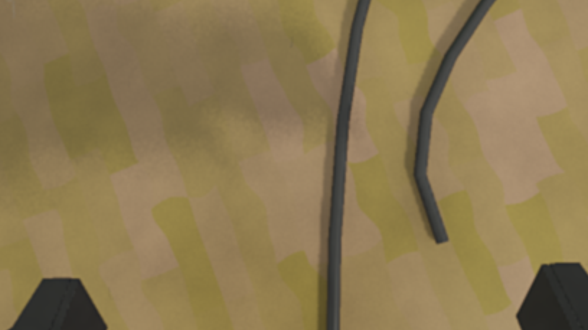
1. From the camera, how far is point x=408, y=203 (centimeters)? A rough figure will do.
19 centimeters
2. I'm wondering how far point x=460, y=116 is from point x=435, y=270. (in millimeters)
62 millimeters
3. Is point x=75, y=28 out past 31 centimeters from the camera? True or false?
False
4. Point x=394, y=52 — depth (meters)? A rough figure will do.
0.19 meters
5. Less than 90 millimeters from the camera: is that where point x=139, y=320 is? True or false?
False
